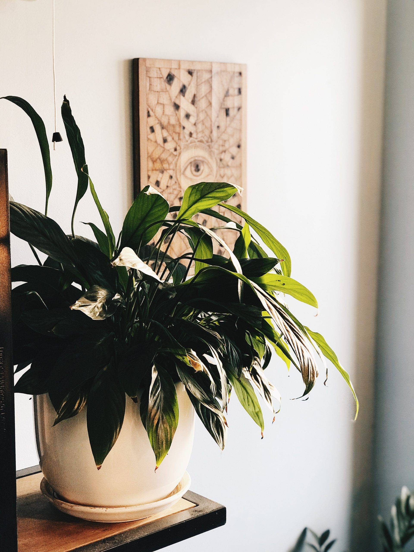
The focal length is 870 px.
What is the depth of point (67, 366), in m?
1.04
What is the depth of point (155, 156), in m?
1.68
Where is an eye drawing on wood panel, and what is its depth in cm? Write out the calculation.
Location: (190, 131)
Endpoints: (182, 62), (217, 252)
Span in pixels = √((217 - 182)² + (252 - 62)²) = 193 px
Real span ≈ 38.6 cm
Depth = focal length · real span / span in pixels = 870 · 38.6 / 193 = 174.0 cm
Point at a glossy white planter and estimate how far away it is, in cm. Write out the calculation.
Location: (118, 464)
Endpoints: (40, 456), (189, 458)
Span in pixels = √((189 - 40)² + (458 - 456)²) = 149 px
Real span ≈ 18.8 cm
Depth = focal length · real span / span in pixels = 870 · 18.8 / 149 = 109.8 cm
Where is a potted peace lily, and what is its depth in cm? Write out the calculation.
Location: (147, 334)
Endpoints: (106, 505), (188, 187)
Span in pixels = √((188 - 106)² + (505 - 187)²) = 328 px
Real span ≈ 41.8 cm
Depth = focal length · real span / span in pixels = 870 · 41.8 / 328 = 110.9 cm
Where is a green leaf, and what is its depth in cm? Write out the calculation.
Location: (76, 152)
Endpoints: (64, 96), (73, 234)
Span in pixels = √((73 - 64)² + (234 - 96)²) = 138 px
Real span ≈ 17.8 cm
Depth = focal length · real span / span in pixels = 870 · 17.8 / 138 = 112.2 cm
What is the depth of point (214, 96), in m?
1.77
